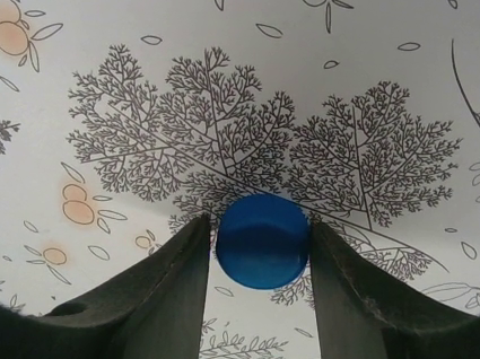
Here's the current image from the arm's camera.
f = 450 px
The gripper tips — how far from the blue cap, in centimetres? Answer in a sentence.
Answer: That's about 1.3 cm.
